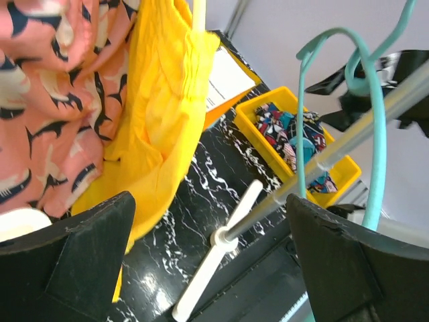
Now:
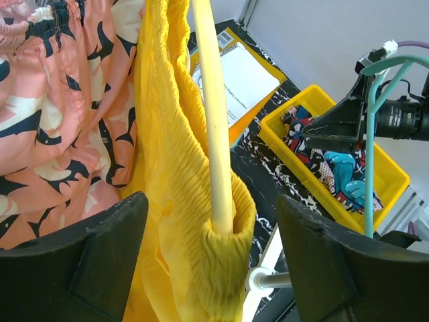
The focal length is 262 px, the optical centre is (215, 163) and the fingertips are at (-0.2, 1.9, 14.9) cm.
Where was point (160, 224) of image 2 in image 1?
[148, 107]
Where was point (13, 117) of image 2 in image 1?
[42, 11]
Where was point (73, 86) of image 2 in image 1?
[86, 15]
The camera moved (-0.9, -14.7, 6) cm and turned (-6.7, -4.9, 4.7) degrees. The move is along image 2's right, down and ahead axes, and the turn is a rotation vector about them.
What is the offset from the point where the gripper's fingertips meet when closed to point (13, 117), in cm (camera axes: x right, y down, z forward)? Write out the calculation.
Match in image 1: (42, 11)
Lens distortion: small
Without the rotation = (42, 11) rotated by (6.7, 4.9, -4.7) degrees = (48, -8)
Disparity in y = -8 - 117 = -125 px
Pixels from centre = -8 - 163 = -171 px
Depth = (focal length × move down - pixels from centre × move ahead) / disparity = (262 × (-14.7) - (-171) × 6) / (-125) = (-3851.4 - (-1026)) / (-125) = -2825.4 / (-125) = 22.6 cm
Right of the camera ≈ -17.6 cm
Down from the camera ≈ -4.0 cm
Offset = (right, down, depth) - fingertips = (-17.6, -4.0, 22.6) - (-0.2, 1.9, 14.9) = (-17.4, -5.9, 7.7) cm
Is that point where the fingertips would close? no
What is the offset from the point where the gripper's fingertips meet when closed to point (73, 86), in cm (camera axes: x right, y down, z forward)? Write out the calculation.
Match in image 1: (86, 15)
Lens distortion: small
Without the rotation = (86, 15) rotated by (6.7, 4.9, -4.7) degrees = (91, -10)
Disparity in y = -10 - 86 = -96 px
Pixels from centre = -10 - 163 = -173 px
Depth = (focal length × move down - pixels from centre × move ahead) / disparity = (262 × (-14.7) - (-173) × 6) / (-96) = (-3851.4 - (-1038)) / (-96) = -2813.4 / (-96) = 29.3 cm
Right of the camera ≈ -16.1 cm
Down from the camera ≈ -8.7 cm
Offset = (right, down, depth) - fingertips = (-16.1, -8.7, 29.3) - (-0.2, 1.9, 14.9) = (-15.9, -10.6, 14.4) cm
Is that point where the fingertips would close? no
